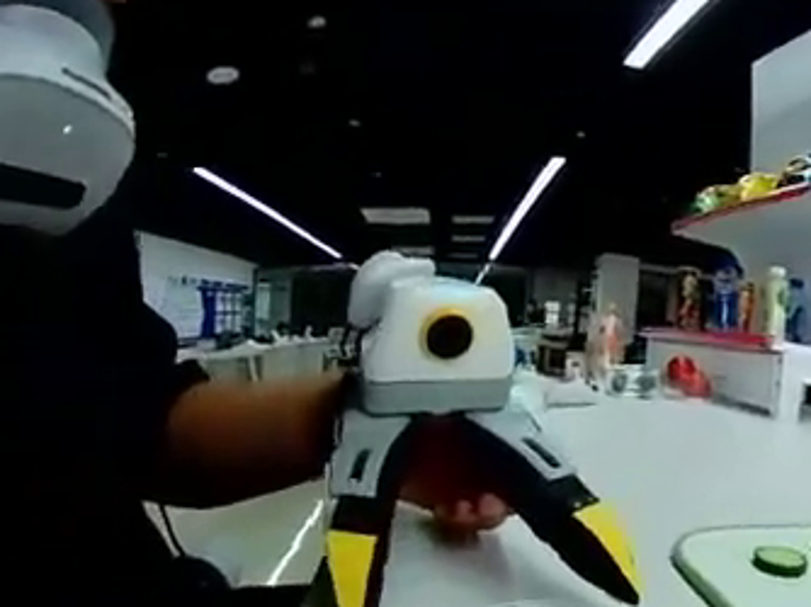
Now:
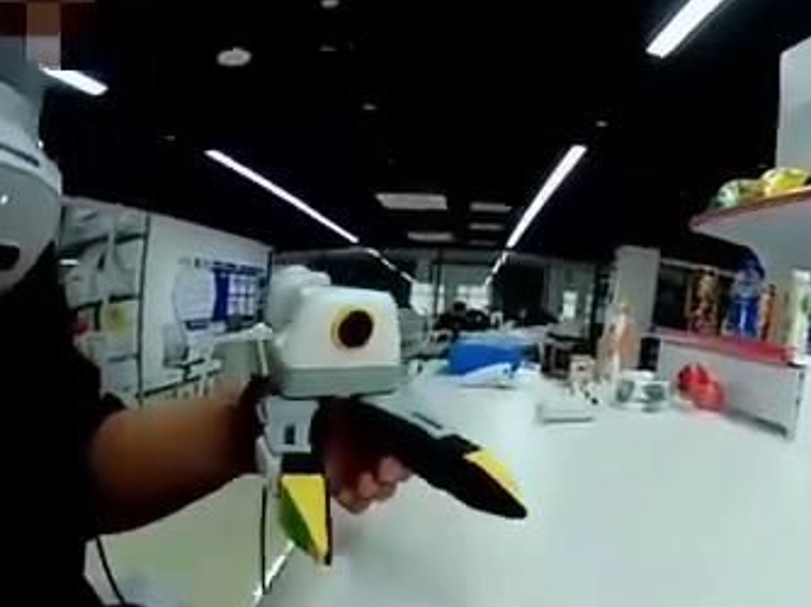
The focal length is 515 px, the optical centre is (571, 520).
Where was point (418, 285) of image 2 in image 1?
hidden
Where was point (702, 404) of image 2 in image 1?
[691, 392]
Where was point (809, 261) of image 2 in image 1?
[784, 258]
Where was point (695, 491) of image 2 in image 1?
[692, 451]
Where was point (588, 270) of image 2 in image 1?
[571, 278]
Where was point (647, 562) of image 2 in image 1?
[660, 491]
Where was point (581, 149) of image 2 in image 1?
[560, 160]
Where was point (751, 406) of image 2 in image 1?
[736, 392]
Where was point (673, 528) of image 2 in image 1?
[678, 472]
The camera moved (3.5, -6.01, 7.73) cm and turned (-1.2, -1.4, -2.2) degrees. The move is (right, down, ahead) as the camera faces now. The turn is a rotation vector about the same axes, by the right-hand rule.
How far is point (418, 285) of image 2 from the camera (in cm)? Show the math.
Same point in image 1: hidden, so can't triangulate
Estimated depth ≈ 594.9 cm
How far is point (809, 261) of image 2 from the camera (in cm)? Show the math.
Same point in image 1: (784, 258)
Lens distortion: too large to triangulate
Estimated depth ≈ 117.0 cm
